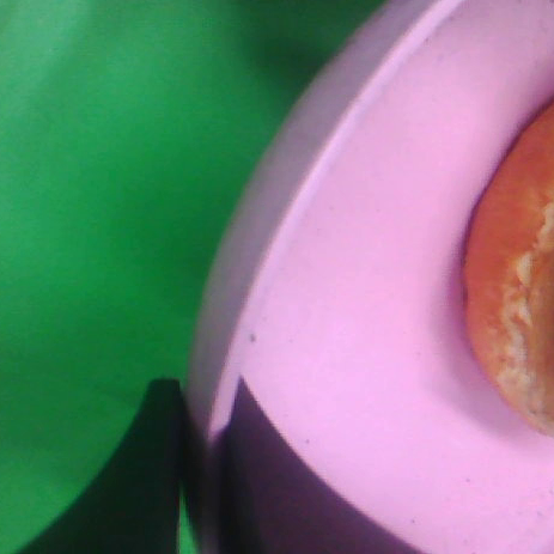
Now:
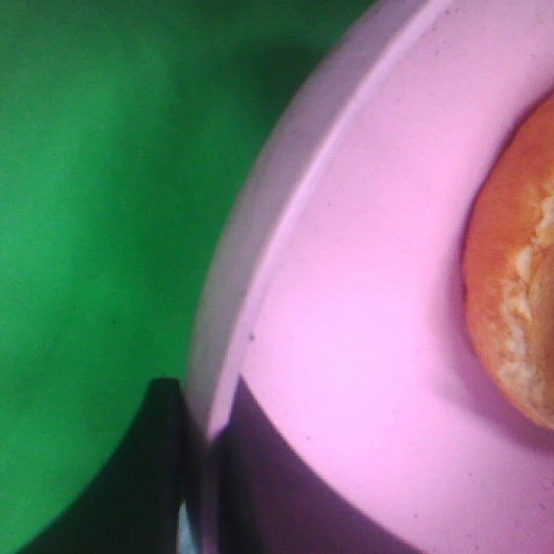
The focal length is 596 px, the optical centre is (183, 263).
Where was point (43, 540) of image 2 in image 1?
on the gripper
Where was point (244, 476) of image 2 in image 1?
on the gripper
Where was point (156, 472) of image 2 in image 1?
on the gripper
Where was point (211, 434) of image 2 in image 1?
on the gripper
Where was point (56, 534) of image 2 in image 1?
on the gripper
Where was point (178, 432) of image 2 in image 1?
on the gripper
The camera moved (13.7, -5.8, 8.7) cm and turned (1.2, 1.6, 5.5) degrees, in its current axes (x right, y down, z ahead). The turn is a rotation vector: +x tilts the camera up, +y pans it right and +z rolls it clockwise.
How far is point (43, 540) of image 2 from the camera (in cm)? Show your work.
Same point in image 1: it moves with the camera, so can't triangulate
Depth by eye ~ 6.4 cm
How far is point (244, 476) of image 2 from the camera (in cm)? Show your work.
Same point in image 1: it moves with the camera, so can't triangulate
Depth by eye ~ 8.0 cm
